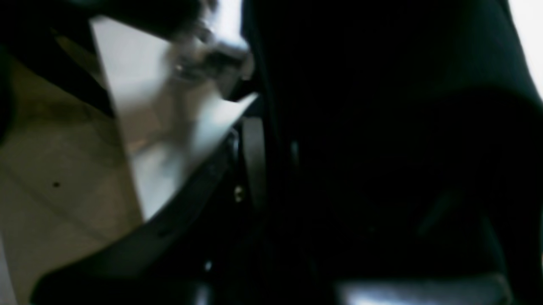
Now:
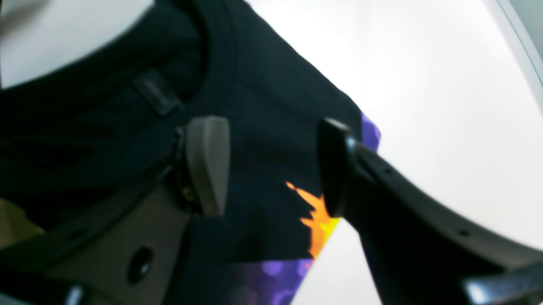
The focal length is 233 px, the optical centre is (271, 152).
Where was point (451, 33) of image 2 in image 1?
out of view
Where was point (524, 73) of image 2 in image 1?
out of view
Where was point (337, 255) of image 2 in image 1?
out of view
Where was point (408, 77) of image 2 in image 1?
out of view
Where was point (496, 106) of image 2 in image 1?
out of view
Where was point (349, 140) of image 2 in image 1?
moved
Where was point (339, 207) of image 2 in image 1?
on the gripper
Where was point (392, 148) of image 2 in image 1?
out of view
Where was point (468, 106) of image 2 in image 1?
out of view
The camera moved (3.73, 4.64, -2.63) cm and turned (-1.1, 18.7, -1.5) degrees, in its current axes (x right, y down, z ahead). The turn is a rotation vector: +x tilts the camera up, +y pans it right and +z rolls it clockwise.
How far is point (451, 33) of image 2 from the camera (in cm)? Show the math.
In image 1: out of view, so can't triangulate
Depth ≈ 34.0 cm
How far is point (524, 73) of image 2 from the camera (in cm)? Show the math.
In image 1: out of view, so can't triangulate
Depth ≈ 38.1 cm
